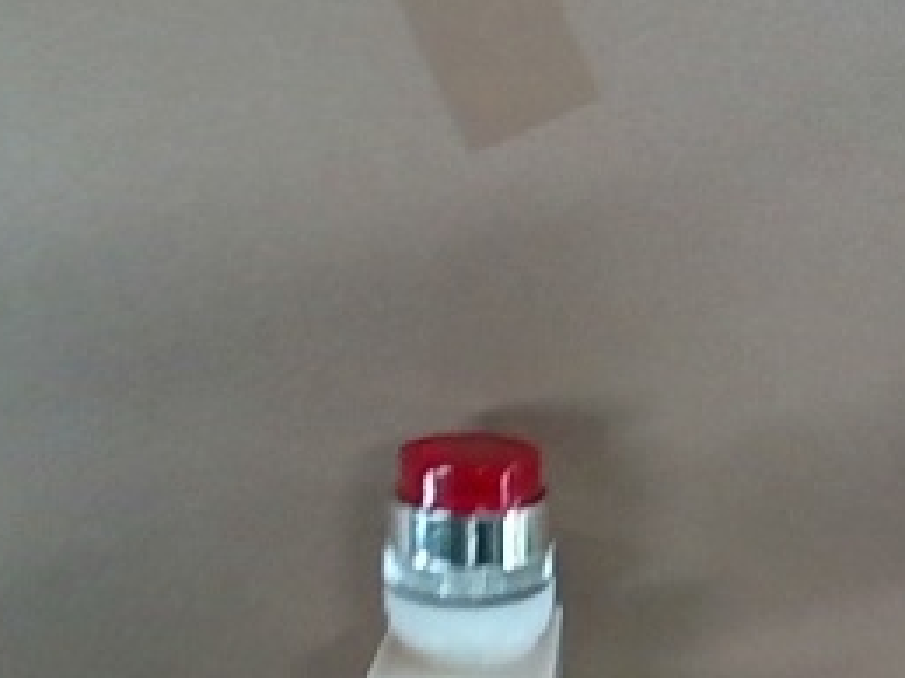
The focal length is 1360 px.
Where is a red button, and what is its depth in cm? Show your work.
Position in the image: (459, 470)
Endpoints: (400, 473), (539, 473)
Apparent size = 539 - 400 = 139 px
Actual size ≈ 2.2 cm
Depth = focal length * actual size / apparent size = 1360 * 2.2 / 139 = 21.5 cm
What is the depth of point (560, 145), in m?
0.224
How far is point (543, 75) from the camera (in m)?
0.221
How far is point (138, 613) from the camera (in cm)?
24.6
